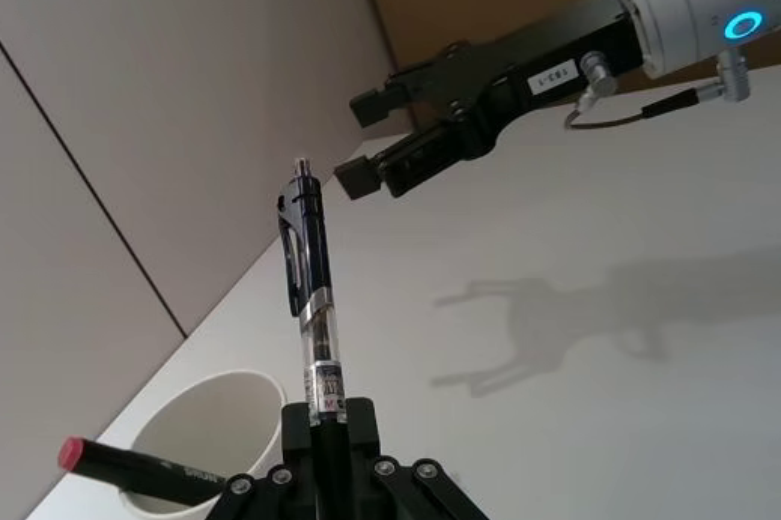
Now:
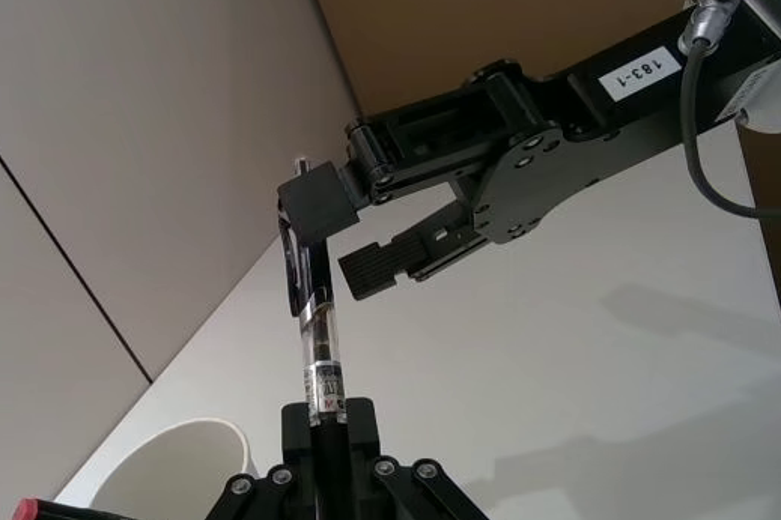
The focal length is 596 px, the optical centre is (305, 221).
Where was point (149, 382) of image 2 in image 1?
[184, 337]
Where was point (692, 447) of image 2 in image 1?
[729, 416]
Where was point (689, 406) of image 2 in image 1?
[728, 376]
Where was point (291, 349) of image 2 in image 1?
hidden
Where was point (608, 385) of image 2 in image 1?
[644, 352]
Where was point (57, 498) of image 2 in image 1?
[101, 438]
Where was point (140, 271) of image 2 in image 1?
[178, 227]
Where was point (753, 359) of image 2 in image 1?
out of view
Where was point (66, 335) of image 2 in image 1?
[107, 288]
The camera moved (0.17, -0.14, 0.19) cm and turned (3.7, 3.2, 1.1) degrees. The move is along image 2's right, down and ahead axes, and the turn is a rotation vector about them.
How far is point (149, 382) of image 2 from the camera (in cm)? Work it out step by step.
Same point in image 1: (184, 337)
Lens distortion: small
Without the rotation = (184, 337) rotated by (-3.7, -3.2, -1.1) degrees = (149, 382)
Parallax in x = 149 − 149 = 0 px, too small to triangulate
Estimated depth ≈ 58.6 cm
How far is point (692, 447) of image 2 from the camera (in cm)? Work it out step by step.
Same point in image 1: (729, 416)
Lens distortion: small
Without the rotation = (729, 416) rotated by (-3.7, -3.2, -1.1) degrees = (693, 443)
Parallax in y = 443 − 447 = -4 px, too small to triangulate
Estimated depth ≈ 31.7 cm
